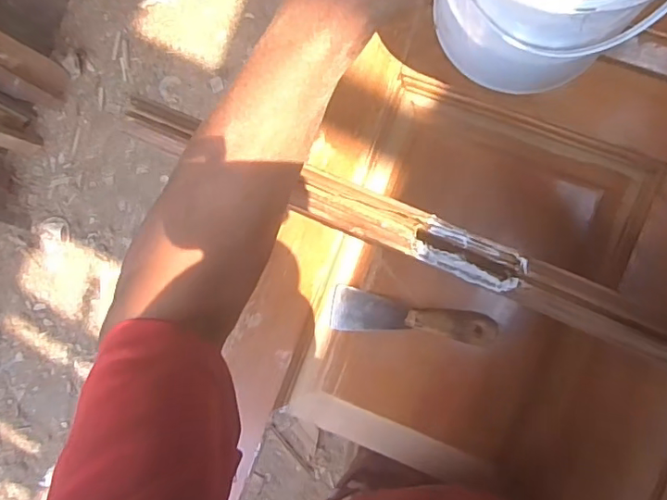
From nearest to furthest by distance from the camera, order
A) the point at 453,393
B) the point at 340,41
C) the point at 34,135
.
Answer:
the point at 340,41 < the point at 453,393 < the point at 34,135

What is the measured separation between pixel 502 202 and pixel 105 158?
1199mm

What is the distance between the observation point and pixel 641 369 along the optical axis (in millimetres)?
519

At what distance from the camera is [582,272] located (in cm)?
53.2

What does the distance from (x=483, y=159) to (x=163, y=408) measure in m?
0.407

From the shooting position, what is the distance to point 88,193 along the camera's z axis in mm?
1441

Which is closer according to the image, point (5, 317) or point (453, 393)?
point (453, 393)

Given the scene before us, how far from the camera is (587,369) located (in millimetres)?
523

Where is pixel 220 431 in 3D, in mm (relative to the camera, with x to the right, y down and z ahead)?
(-66, 107, 315)

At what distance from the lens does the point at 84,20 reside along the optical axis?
1.396 meters

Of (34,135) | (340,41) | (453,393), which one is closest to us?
(340,41)

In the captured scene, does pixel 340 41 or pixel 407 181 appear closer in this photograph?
pixel 340 41

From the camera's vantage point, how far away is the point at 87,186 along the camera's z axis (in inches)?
56.32

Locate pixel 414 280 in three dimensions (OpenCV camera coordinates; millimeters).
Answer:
(84, 31, 555)

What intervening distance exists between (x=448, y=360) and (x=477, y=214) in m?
0.153

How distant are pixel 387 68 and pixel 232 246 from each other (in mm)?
312

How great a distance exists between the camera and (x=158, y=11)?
1385 mm

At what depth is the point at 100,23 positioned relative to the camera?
1.401 meters

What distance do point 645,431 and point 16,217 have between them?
1.503 meters

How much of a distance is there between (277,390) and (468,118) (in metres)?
0.348

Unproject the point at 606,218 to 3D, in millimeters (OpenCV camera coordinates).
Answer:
(271, -32, 530)

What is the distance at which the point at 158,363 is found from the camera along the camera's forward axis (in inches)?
11.09

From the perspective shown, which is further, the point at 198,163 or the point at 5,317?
the point at 5,317
